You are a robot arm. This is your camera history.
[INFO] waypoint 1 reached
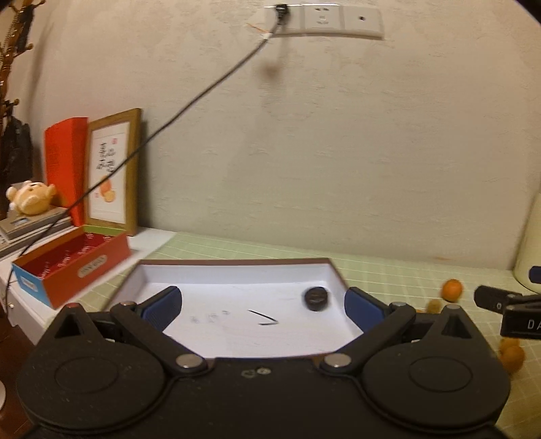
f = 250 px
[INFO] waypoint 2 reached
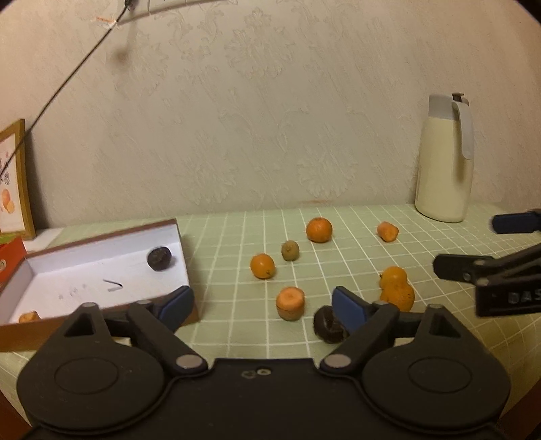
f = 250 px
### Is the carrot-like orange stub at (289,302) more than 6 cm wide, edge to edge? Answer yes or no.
No

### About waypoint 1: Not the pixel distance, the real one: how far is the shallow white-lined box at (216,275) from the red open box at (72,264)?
Approx. 26.5 cm

